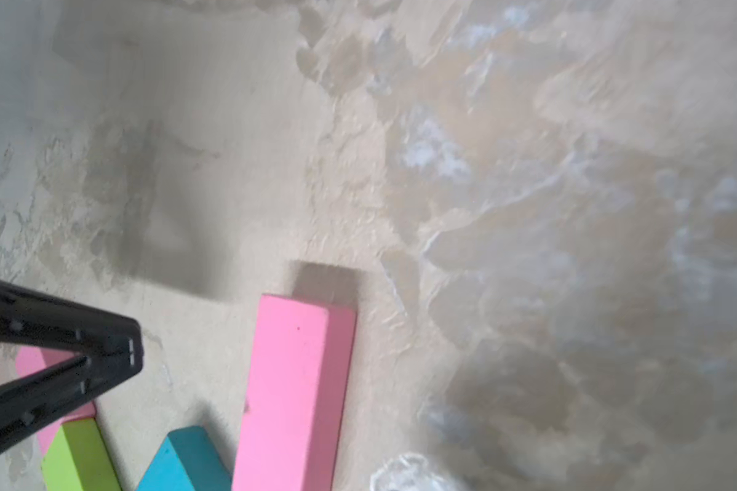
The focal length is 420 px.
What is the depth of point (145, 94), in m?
0.206
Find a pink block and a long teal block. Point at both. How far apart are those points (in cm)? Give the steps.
Pink block: pixel (302, 344), depth ≈ 12.3 cm
Long teal block: pixel (184, 490), depth ≈ 14.5 cm
Offset across the image ≈ 6.8 cm
Depth offset = 14.5 - 12.3 = 2.2 cm
Distance = √(offset across the image² + depth offset²) = √(6.8² + 2.2²) = 7.1 cm
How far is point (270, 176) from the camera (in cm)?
15.6
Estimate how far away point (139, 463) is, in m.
0.185
